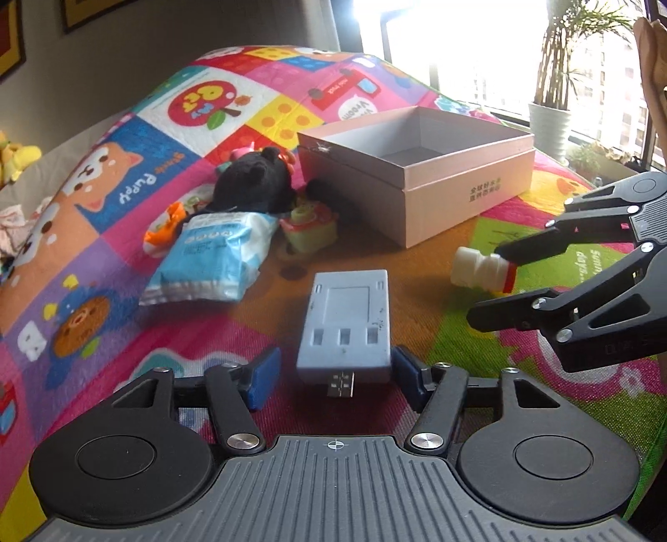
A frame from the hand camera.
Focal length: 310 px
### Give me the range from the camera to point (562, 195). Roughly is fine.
It's about 11 in away.

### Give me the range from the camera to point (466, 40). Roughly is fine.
It's about 76 in away.

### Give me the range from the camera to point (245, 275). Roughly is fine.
It's about 8 in away.

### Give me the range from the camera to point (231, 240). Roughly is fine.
It's about 8 in away.

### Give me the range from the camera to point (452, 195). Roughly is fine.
It's about 9 in away.

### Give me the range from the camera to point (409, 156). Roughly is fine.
It's about 16 in away.

